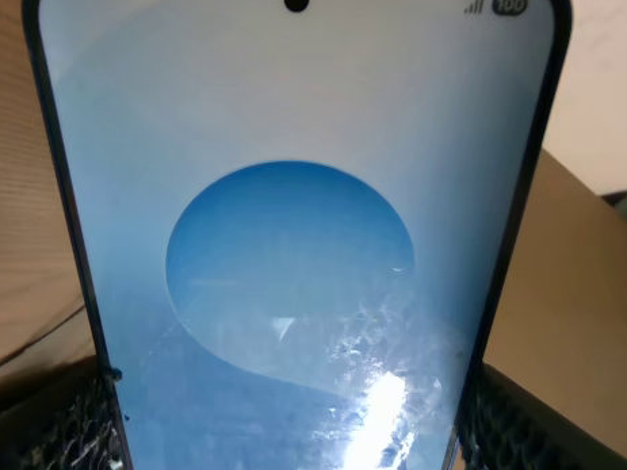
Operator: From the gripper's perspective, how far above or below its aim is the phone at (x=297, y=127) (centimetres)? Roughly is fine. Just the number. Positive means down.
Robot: -6
